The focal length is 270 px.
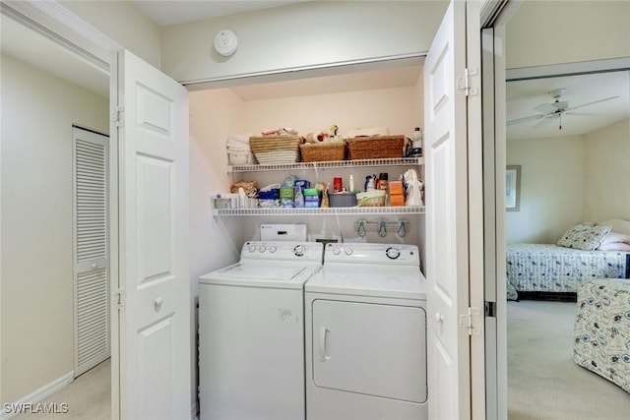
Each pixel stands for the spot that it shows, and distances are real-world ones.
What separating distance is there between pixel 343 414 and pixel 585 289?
161cm

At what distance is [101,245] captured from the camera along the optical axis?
223cm

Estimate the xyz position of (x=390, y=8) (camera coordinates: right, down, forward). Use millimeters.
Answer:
(371, -994, 1307)

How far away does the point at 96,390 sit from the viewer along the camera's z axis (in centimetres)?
194

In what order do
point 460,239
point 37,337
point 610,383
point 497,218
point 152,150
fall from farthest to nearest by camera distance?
1. point 37,337
2. point 610,383
3. point 152,150
4. point 497,218
5. point 460,239

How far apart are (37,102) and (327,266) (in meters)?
2.35

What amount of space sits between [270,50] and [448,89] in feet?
3.18

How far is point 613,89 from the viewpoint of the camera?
4.25 ft

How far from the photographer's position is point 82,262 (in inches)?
82.7

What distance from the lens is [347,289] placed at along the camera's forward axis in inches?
62.1

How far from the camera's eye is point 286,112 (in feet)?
8.25

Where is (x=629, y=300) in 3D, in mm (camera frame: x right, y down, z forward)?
(1660, 478, 1399)

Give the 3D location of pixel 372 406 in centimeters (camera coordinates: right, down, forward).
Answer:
(33, 114, 153)

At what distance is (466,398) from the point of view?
888 millimetres

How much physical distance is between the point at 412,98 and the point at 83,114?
2.62 meters

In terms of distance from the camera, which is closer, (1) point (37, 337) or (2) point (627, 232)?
(2) point (627, 232)

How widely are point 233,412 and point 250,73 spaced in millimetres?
2104

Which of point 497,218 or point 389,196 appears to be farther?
point 389,196

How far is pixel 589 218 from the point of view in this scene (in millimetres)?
1400

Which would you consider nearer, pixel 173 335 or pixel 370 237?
pixel 173 335

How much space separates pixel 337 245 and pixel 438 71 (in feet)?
4.62

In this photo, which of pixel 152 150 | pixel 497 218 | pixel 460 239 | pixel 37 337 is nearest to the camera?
pixel 460 239

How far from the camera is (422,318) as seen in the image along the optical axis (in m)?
1.46
